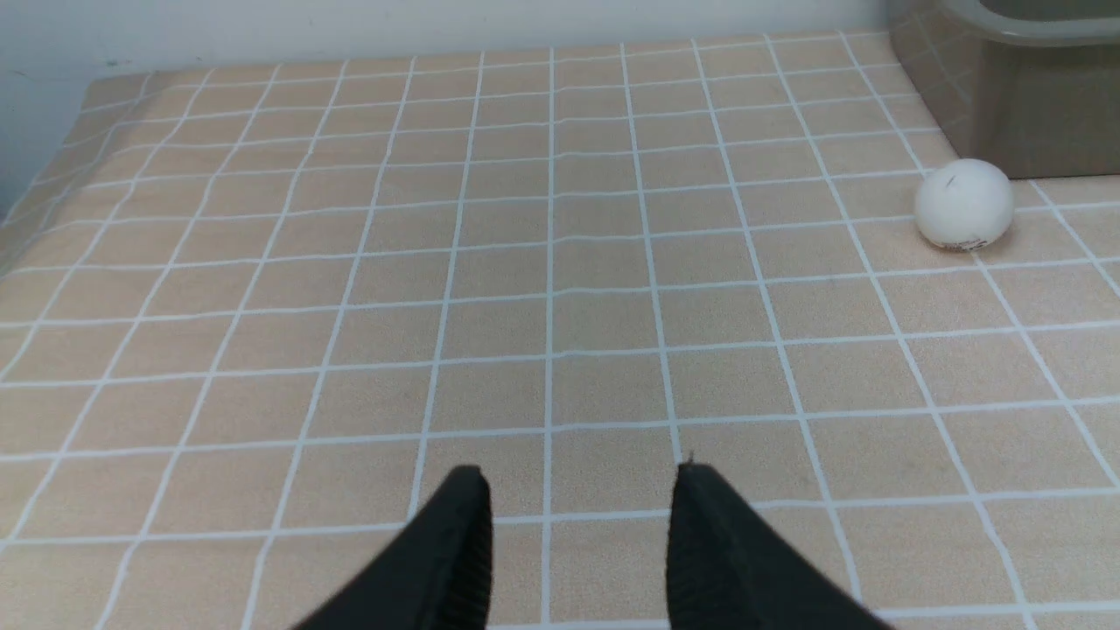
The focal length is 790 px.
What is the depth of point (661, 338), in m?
0.331
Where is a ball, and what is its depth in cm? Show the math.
Pixel: (963, 204)
Edge pixels: (963, 158), (963, 249)
Span in pixels = 249 − 158 = 91 px
Actual span ≈ 4.0 cm
Depth = focal length × actual span ÷ span in pixels = 790 × 4.0 ÷ 91 = 34.7 cm
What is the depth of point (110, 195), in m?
0.439
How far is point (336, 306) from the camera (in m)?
0.359
